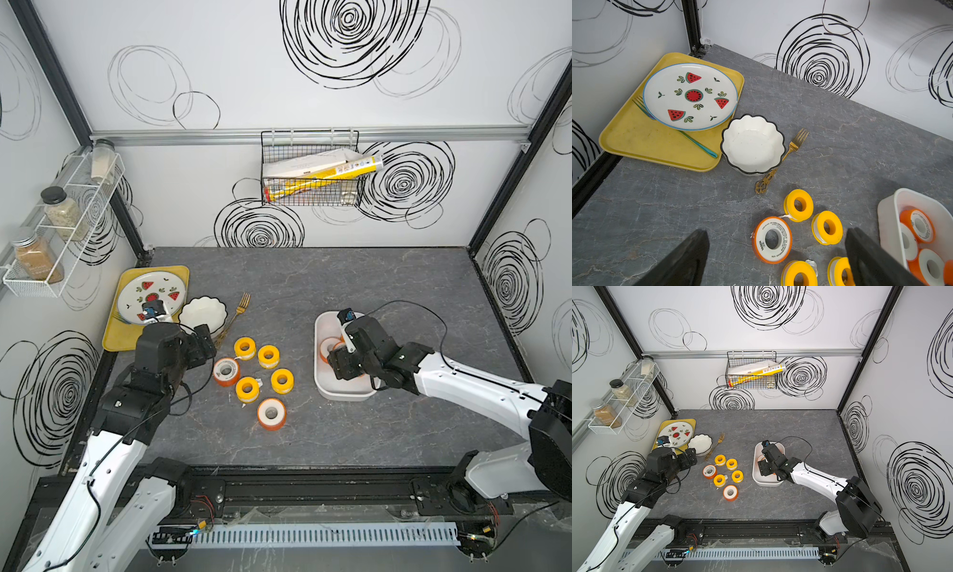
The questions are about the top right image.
To line the gripper up with the scalloped white bowl at [751, 146], it needs to move six centimetres to the left.
Ignoring sideways offset, the yellow tray at [648, 143] is ahead of the fingertips along the gripper's pointing direction by twenty-three centimetres.
Laterally, the watermelon plate at [690, 96] lies away from the gripper tips by twenty-one centimetres to the left.
From where the picture was taken, the watermelon plate at [690, 96] is about forty centimetres away.
